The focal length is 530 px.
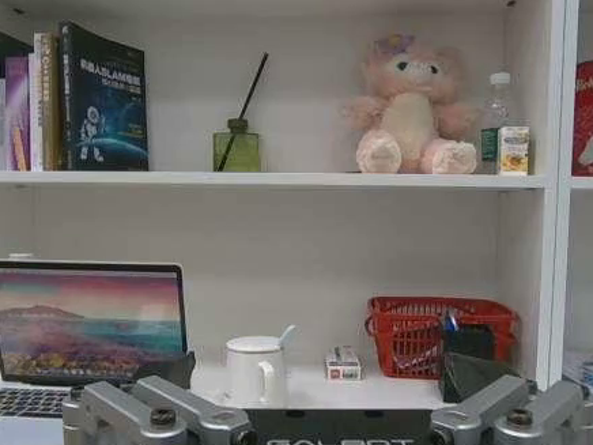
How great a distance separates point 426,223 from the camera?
3.379ft

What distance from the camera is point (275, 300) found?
3.469 ft

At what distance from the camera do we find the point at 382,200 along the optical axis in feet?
3.396

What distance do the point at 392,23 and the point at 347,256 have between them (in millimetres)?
454

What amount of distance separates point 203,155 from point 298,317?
0.374m

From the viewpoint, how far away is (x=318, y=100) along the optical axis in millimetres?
1040

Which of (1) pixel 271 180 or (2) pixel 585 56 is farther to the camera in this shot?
(2) pixel 585 56

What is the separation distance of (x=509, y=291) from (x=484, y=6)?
52.0 centimetres

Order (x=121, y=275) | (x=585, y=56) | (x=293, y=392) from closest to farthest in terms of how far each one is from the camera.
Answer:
(x=121, y=275)
(x=293, y=392)
(x=585, y=56)

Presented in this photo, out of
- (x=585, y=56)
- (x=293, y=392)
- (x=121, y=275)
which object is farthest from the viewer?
(x=585, y=56)

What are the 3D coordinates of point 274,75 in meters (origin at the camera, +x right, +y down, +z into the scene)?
(-0.044, -0.286, 1.045)

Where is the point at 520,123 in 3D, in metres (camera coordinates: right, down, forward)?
(0.375, -0.166, 0.893)

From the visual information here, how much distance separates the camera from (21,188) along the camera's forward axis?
1.047 metres

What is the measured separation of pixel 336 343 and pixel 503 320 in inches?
13.08

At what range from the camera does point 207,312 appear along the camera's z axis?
1070 millimetres

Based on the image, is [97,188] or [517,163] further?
[97,188]

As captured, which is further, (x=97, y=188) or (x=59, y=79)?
(x=97, y=188)

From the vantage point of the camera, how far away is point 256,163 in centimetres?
101.2

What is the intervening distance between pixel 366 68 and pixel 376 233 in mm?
309

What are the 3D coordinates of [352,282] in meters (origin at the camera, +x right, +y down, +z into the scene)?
(0.111, 0.119, 1.044)

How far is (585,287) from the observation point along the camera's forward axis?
3.318ft

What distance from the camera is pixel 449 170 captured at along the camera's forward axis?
2.749 feet

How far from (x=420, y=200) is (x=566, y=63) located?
0.351m
